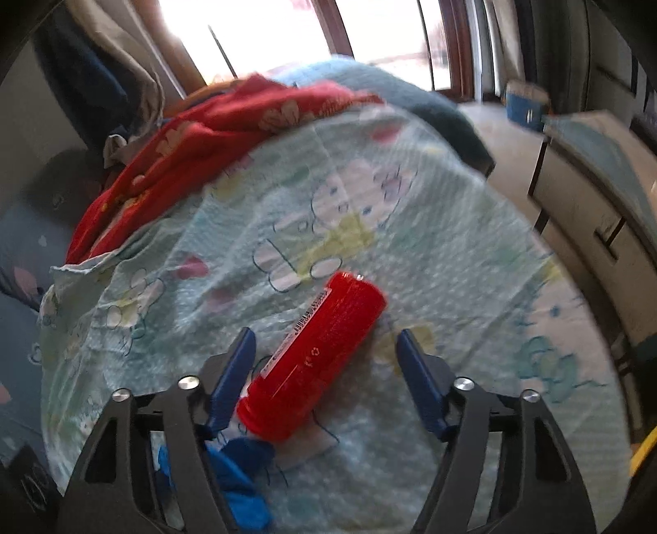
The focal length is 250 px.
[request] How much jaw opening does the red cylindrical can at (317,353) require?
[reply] 3.2 centimetres
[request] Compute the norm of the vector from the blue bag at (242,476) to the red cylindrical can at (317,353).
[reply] 7.5 centimetres
